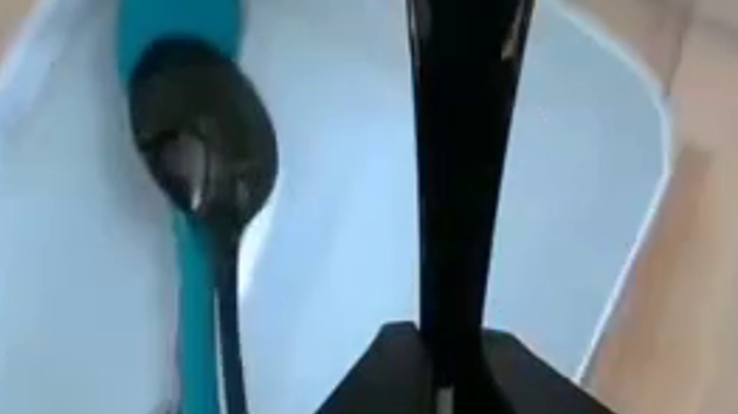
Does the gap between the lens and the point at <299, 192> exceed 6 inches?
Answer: Yes.
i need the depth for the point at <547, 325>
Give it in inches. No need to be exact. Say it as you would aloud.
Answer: Nine inches.
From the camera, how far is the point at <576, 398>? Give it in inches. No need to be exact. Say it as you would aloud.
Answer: Three inches.
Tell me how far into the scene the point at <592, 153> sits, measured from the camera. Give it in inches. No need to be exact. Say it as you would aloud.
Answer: Nine inches.
